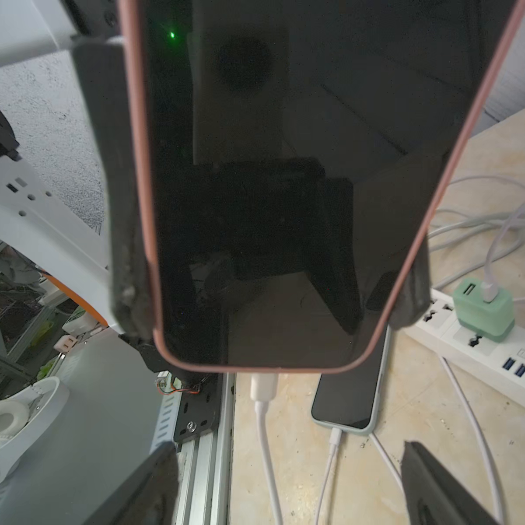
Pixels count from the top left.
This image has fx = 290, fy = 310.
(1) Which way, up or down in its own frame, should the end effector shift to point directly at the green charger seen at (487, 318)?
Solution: down
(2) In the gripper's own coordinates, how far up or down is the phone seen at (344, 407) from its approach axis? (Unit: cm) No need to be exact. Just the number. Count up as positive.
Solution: -17
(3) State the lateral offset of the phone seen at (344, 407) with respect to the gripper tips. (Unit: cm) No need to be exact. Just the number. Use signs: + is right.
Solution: 5
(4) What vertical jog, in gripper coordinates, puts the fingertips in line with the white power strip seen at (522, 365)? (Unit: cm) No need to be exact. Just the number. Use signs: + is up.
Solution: -8
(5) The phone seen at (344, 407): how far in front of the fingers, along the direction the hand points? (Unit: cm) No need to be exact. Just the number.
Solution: 16
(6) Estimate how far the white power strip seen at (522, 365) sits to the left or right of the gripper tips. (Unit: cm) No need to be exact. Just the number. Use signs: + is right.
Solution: 19
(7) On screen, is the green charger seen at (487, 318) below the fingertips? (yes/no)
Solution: no
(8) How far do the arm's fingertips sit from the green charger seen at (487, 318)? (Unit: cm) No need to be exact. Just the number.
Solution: 22
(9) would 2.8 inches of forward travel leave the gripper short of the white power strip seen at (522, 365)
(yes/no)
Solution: yes
